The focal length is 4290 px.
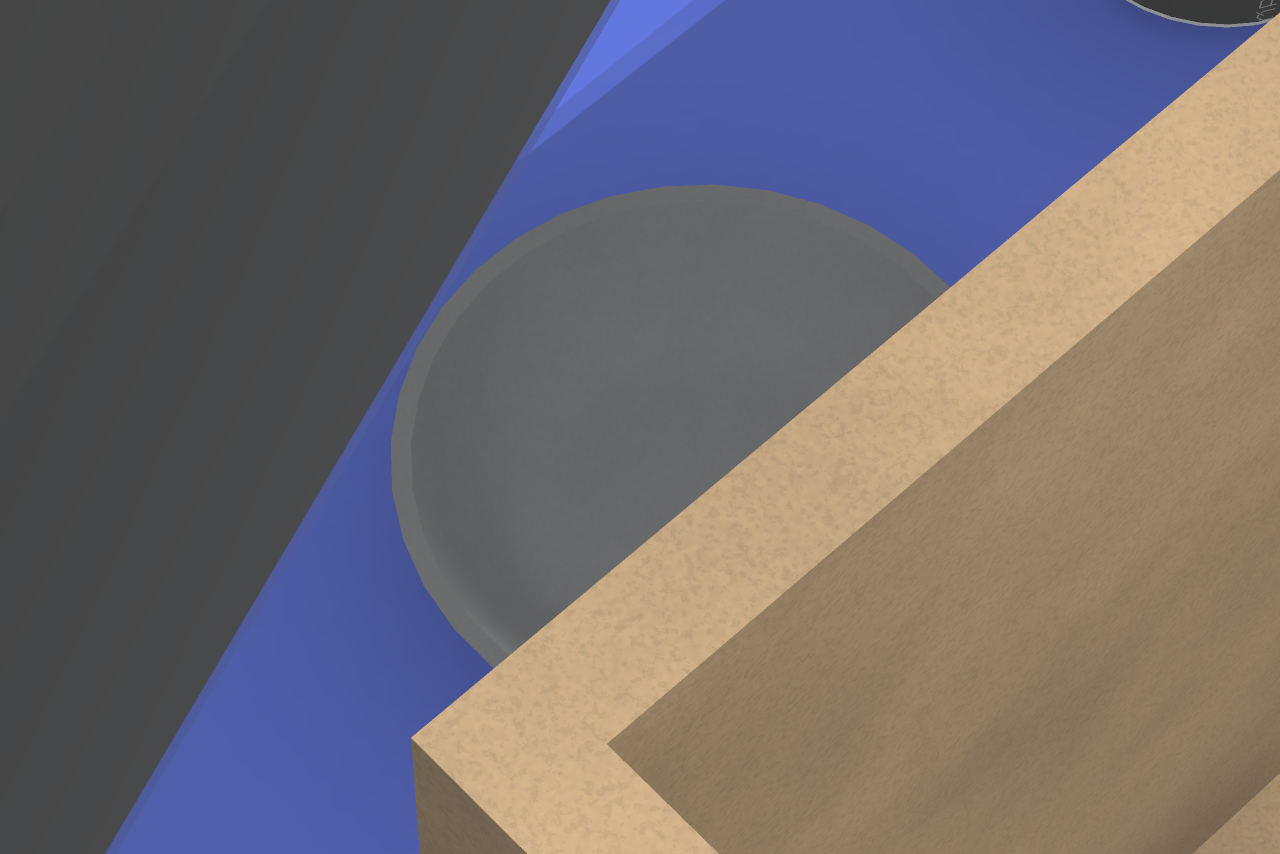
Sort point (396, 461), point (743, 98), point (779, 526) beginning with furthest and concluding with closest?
point (743, 98) → point (396, 461) → point (779, 526)

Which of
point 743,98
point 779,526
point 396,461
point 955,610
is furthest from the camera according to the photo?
point 743,98

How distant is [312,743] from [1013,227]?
0.14 m

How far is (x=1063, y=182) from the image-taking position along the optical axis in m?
0.68

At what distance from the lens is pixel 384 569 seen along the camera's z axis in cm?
64.5

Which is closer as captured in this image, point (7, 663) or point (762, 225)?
point (762, 225)

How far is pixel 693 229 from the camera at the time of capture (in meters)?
0.66

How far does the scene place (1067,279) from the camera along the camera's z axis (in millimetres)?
415

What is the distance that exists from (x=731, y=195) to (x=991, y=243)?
0.05 meters

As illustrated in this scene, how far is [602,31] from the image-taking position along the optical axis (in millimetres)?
692

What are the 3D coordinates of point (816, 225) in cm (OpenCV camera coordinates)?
(2.7, -3.1, 65.2)

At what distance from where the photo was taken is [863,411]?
408mm

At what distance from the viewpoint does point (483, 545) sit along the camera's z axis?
25.08 inches

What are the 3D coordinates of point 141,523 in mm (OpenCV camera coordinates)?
(-138, 27, 1192)

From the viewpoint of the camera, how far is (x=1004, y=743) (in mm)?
497

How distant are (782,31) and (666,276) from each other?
57 mm

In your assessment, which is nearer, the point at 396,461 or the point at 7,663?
the point at 396,461

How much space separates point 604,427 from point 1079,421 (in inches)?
8.96

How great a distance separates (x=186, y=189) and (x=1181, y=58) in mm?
468

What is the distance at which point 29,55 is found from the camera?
97.3 centimetres

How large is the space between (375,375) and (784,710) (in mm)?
939

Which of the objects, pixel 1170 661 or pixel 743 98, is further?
pixel 743 98

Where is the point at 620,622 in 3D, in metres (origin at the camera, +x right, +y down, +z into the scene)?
(-0.002, 0.018, 0.397)
